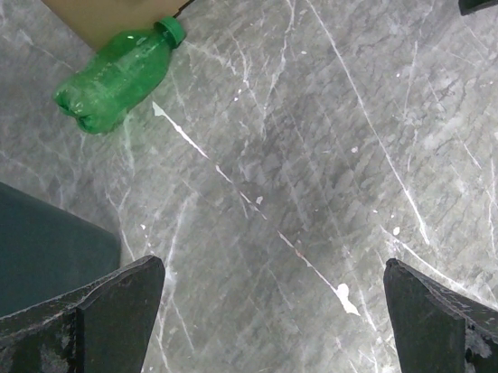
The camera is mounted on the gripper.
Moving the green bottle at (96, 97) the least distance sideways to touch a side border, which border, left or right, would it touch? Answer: left
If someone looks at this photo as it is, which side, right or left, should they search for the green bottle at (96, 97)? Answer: left
